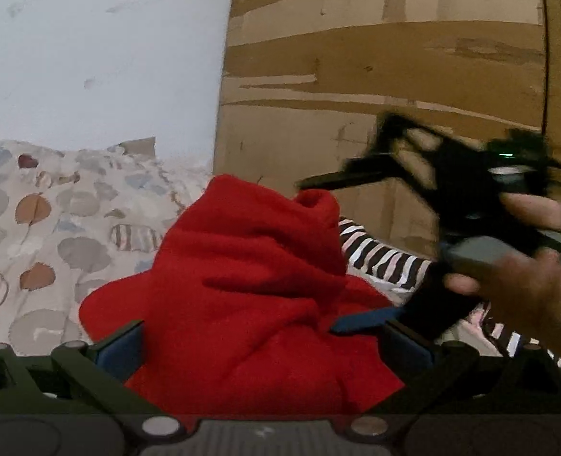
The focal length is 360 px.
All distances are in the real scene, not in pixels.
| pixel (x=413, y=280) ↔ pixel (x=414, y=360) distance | 0.474 m |
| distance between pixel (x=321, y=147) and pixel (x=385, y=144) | 0.919 m |
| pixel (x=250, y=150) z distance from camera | 1.374 m |
